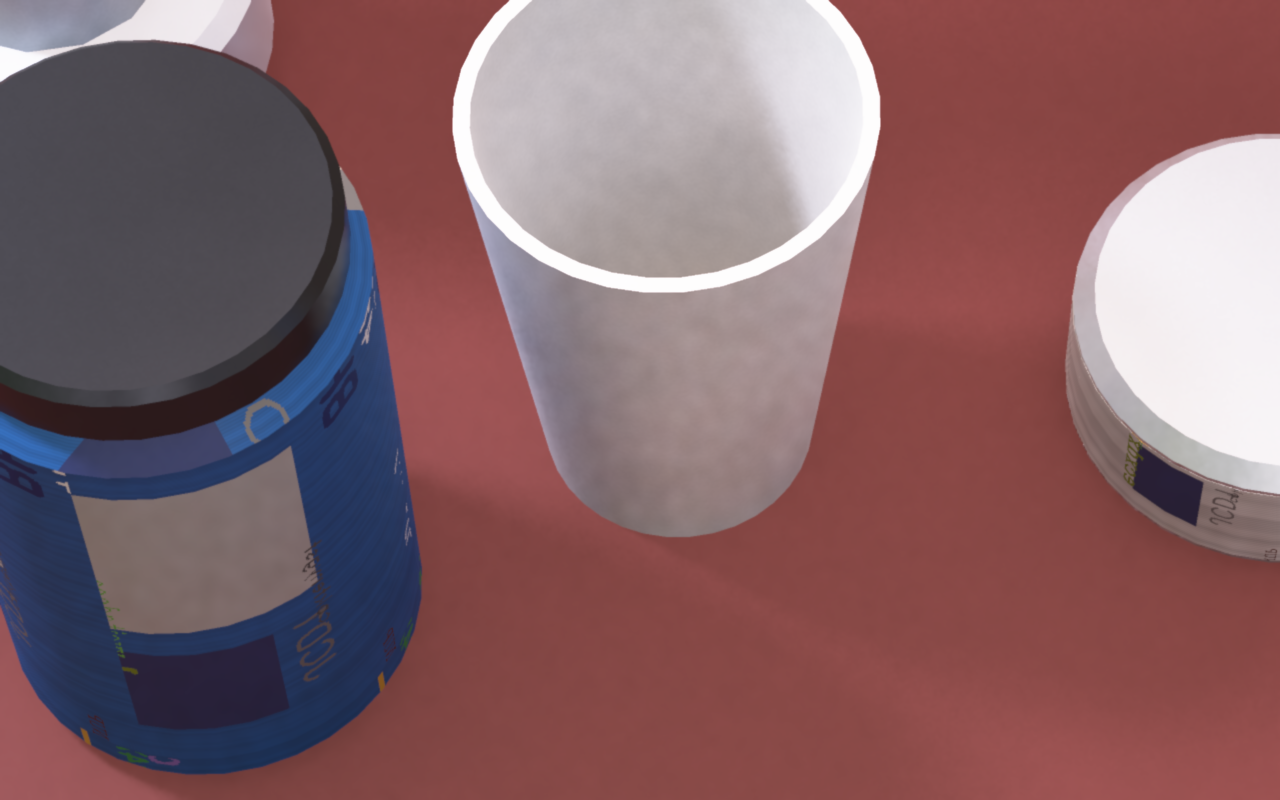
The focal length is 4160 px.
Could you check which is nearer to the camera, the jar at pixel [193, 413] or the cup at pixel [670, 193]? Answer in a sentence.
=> Of the cup at pixel [670, 193] and the jar at pixel [193, 413], the one nearer the lens is the jar.
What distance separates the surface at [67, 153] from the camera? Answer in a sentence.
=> In camera coordinates, the surface at [67, 153] has a depth of 71.9 centimeters.
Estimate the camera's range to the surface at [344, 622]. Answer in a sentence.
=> The range from the camera to the surface at [344, 622] is 78.0 centimeters.
